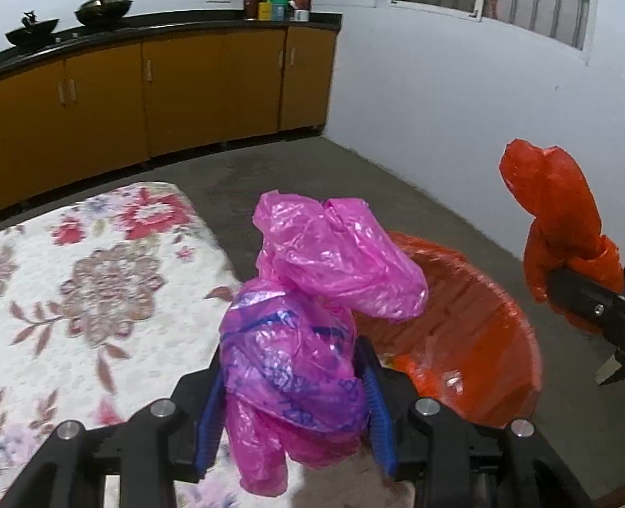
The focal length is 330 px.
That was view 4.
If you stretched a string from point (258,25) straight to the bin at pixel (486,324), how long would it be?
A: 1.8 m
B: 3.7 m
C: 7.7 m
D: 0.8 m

A

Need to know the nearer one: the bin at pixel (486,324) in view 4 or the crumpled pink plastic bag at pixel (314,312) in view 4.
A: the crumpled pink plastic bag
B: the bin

A

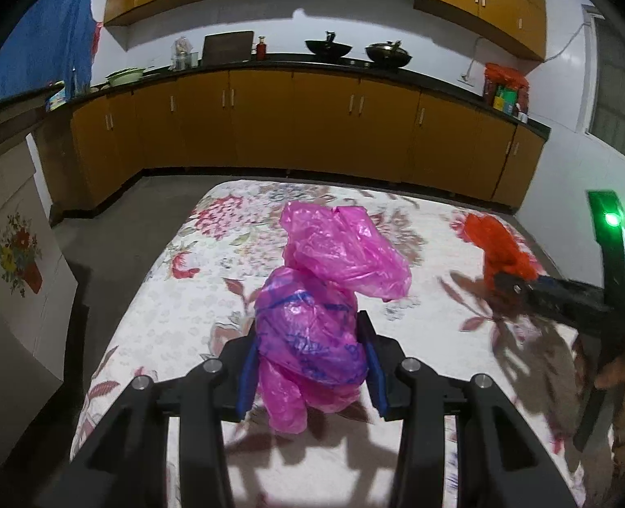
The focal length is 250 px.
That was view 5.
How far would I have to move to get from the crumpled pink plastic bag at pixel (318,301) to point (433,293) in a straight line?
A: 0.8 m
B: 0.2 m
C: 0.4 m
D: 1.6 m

B

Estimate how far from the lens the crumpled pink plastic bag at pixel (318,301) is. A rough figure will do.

0.1 m

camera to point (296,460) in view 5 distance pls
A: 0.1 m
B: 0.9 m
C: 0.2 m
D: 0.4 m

A

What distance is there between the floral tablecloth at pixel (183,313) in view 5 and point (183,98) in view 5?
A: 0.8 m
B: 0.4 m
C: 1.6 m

C

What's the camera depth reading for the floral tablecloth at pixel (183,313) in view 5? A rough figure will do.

0.2 m

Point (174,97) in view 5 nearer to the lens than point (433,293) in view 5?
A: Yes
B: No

B

